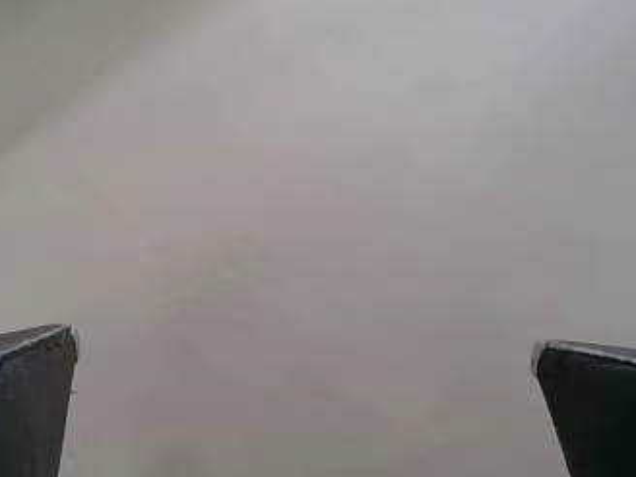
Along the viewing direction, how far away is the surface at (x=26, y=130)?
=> 18.4 centimetres
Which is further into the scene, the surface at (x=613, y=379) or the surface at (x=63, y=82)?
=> The surface at (x=63, y=82)
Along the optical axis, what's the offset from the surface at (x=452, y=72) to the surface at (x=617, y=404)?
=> -11.7 centimetres
